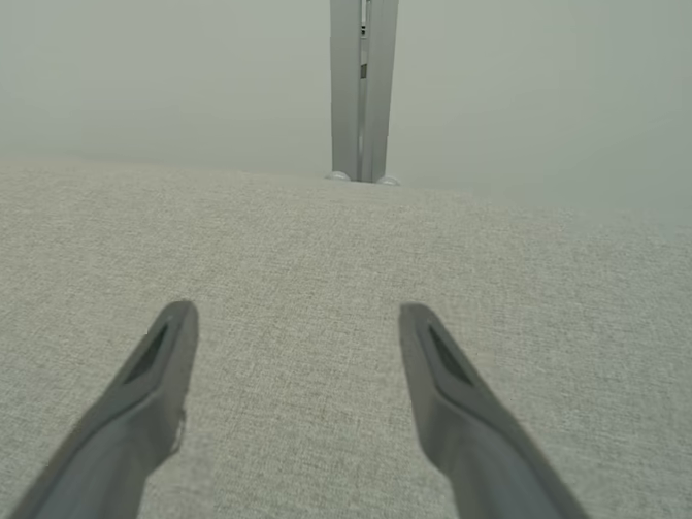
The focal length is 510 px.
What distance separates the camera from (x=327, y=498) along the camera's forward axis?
0.18 metres

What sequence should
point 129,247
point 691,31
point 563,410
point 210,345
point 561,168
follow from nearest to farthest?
point 563,410, point 210,345, point 129,247, point 691,31, point 561,168

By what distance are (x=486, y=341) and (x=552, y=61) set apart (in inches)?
18.47

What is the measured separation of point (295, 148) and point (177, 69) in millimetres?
194

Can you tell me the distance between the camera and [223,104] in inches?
27.42

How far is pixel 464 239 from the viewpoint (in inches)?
12.99

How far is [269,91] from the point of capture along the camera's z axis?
67.6 centimetres

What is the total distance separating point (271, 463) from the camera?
189mm

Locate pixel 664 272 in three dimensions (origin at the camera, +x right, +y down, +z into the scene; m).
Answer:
(0.176, 0.008, 0.305)

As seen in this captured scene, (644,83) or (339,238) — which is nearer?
(339,238)

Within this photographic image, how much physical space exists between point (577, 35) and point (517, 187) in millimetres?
183

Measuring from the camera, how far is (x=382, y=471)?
0.19 metres

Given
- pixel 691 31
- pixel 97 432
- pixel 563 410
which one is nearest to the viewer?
pixel 97 432

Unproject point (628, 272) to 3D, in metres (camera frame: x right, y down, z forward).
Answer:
(0.155, 0.008, 0.303)

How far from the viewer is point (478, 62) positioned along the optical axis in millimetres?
618

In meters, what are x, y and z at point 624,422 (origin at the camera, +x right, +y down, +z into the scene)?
(0.109, 0.065, 0.214)

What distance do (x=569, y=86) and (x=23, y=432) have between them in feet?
2.06

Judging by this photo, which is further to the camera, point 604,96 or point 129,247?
point 604,96

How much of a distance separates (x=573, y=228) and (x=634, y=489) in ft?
0.63

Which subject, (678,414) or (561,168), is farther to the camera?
(561,168)

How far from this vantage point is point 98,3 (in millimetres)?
651

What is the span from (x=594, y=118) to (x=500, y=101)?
105 mm

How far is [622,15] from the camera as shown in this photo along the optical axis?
56.8cm
